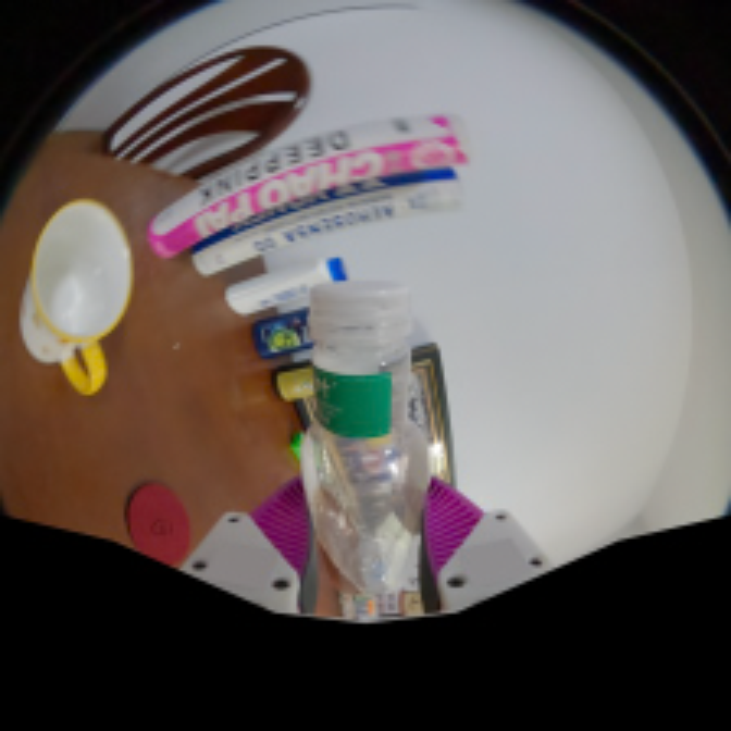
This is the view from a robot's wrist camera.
sensor-to-spot at pixel (533, 445) distance = 789 millimetres
depth at the brown tabletop @ (148, 393) = 233 millimetres
depth diff the spot at pixel (513, 422) - the spot at pixel (314, 181) = 515 millimetres
depth at the red lid @ (151, 513) = 183 millimetres
relative depth the spot at pixel (448, 305) wrt the spot at pixel (197, 246) = 306 millimetres
the spot at pixel (527, 318) depth = 647 millimetres
the spot at pixel (533, 461) camera depth = 814 millimetres
Euclidean the red lid @ (151, 513)–the spot at pixel (533, 461) = 1020 millimetres
